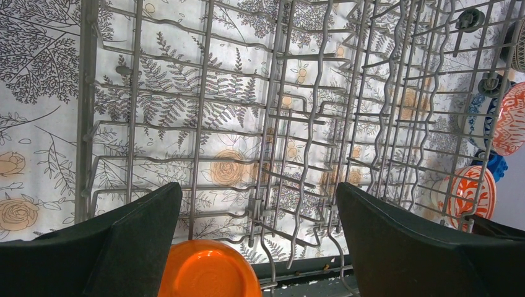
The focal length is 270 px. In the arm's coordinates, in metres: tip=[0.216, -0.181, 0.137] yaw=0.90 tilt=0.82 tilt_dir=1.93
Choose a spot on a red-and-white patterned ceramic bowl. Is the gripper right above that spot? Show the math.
Red-and-white patterned ceramic bowl: at (464, 187)
Going straight down, the gripper lands at: (200, 148)
Offset right in the picture ≈ 0.418 m
Offset up in the picture ≈ -0.093 m
Picture right, in the arm's axes = (cos(yaw), sin(yaw)) = (cos(0.90), sin(0.90)) = (0.622, 0.783)
Picture up, in the arm's axes = (-sin(yaw), cos(yaw)) = (-0.783, 0.622)
Move = offset right × picture right + offset up × picture up = 0.418 × (0.622, 0.783) + (-0.093) × (-0.783, 0.622) = (0.333, 0.269) m
Goal = tip + move = (0.216, -0.181) + (0.333, 0.269) = (0.549, 0.088) m
Length of the move = √(0.333² + 0.269²) = 0.428 m
Lined up (within 0.02 m)? 0.428 ≥ 0.02, so no
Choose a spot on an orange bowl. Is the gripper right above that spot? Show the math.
Orange bowl: at (208, 271)
Going straight down, the gripper lands at: (200, 148)
Offset right in the picture ≈ -0.017 m, ignoring height (the point only appears right of the landing spot because of the viewpoint)
Offset up in the picture ≈ -0.080 m
Picture right, in the arm's axes = (cos(yaw), sin(yaw)) = (cos(0.90), sin(0.90)) = (0.622, 0.783)
Picture up, in the arm's axes = (-sin(yaw), cos(yaw)) = (-0.783, 0.622)
Move = offset right × picture right + offset up × picture up = -0.017 × (0.622, 0.783) + (-0.080) × (-0.783, 0.622) = (0.052, -0.063) m
Goal = tip + move = (0.216, -0.181) + (0.052, -0.063) = (0.268, -0.244) m
Length of the move = √(0.052² + (-0.063)²) = 0.082 m
Lined up (within 0.02 m)? 0.082 ≥ 0.02, so no
